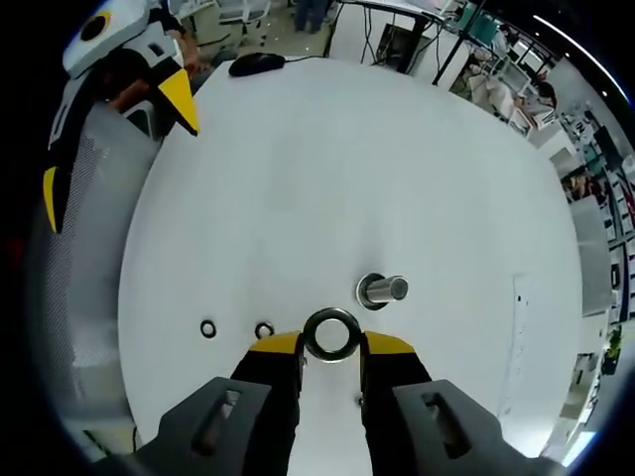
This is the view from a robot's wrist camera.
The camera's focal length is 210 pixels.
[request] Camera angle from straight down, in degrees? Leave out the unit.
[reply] 17
